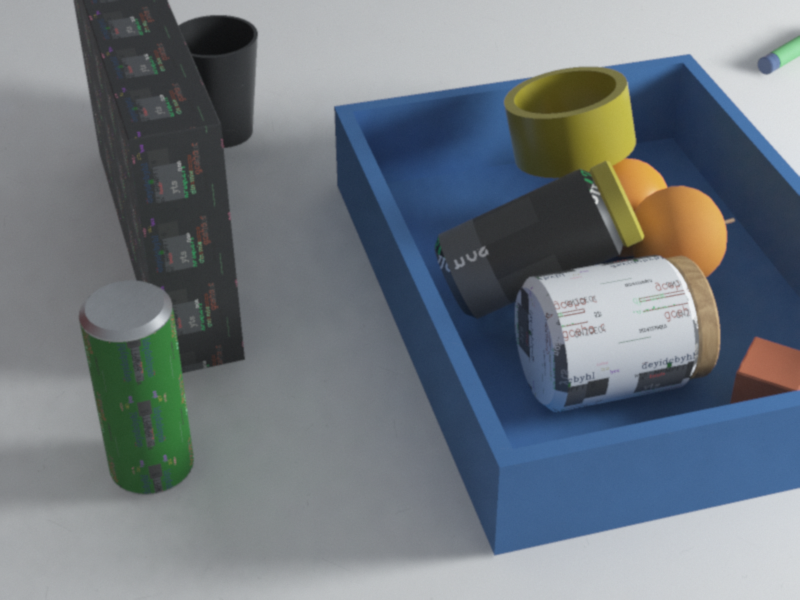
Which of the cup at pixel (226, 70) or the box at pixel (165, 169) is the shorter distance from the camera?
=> the box
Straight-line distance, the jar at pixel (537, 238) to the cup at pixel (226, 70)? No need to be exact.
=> approximately 334 mm
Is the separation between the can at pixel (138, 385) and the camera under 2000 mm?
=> yes
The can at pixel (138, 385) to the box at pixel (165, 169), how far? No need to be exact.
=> approximately 136 mm
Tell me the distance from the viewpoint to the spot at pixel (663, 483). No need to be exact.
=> approximately 811 mm
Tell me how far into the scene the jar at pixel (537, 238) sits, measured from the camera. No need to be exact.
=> approximately 902 mm
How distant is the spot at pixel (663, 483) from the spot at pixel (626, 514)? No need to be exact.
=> approximately 30 mm
